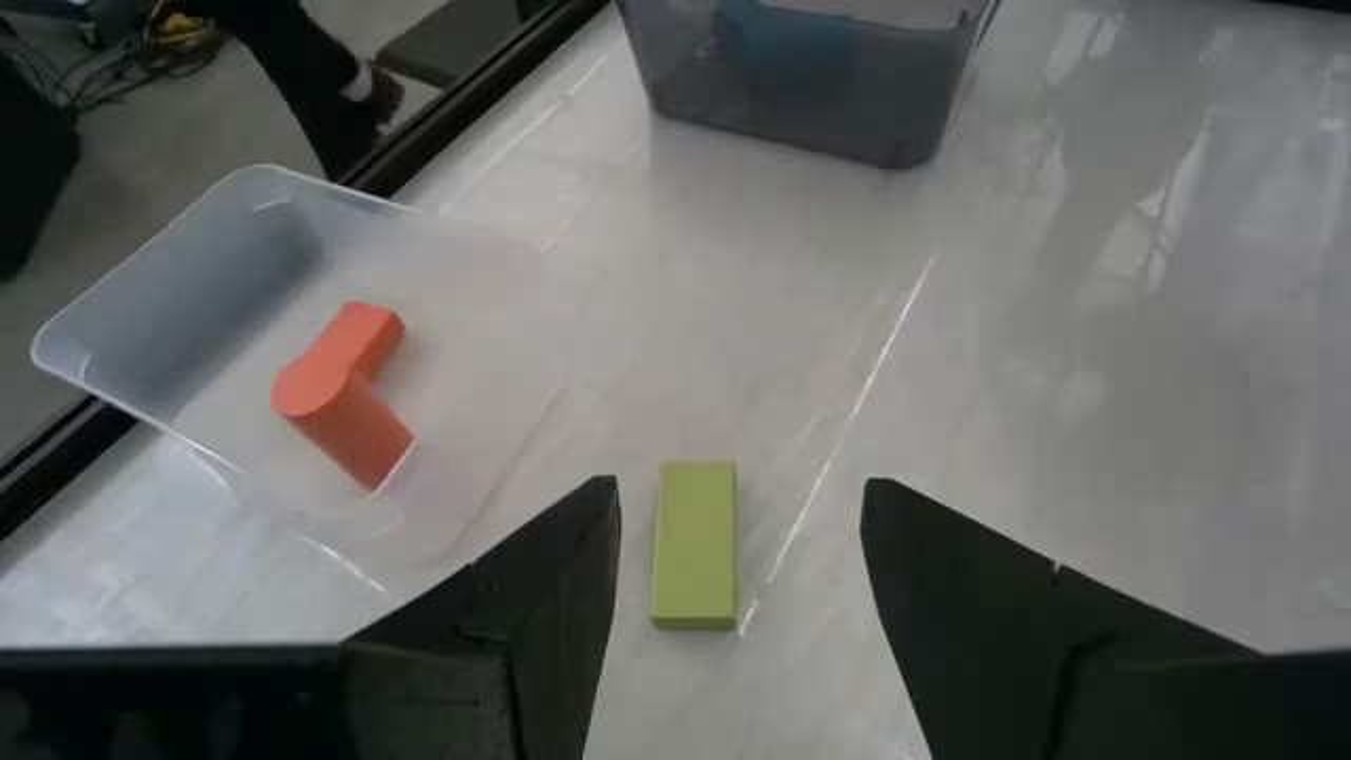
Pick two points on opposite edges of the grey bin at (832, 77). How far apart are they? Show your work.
Real span ≈ 17.1 cm
Edge pixels: (647, 84), (957, 84)
Span in pixels = 957 - 647 = 310 px
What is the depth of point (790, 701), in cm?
22.4
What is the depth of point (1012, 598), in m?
0.067
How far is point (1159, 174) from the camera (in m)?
0.340
